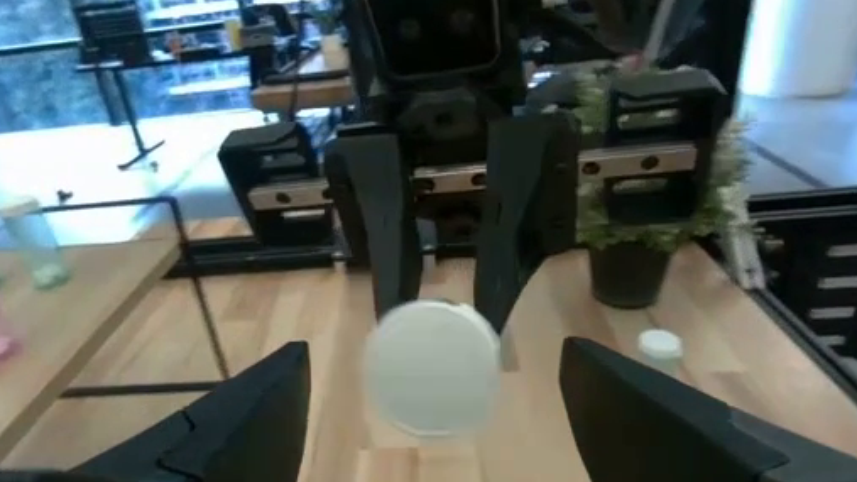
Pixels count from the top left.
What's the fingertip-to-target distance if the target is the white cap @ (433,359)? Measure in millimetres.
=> 5 millimetres.
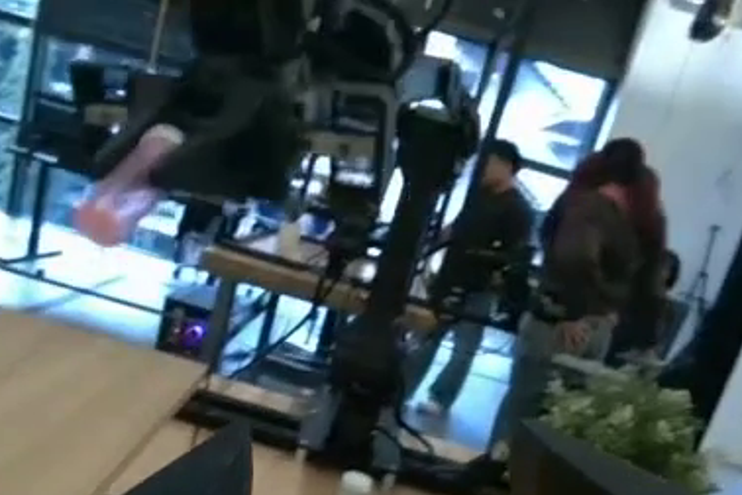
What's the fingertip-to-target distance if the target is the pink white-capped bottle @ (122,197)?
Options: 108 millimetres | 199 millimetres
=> 199 millimetres
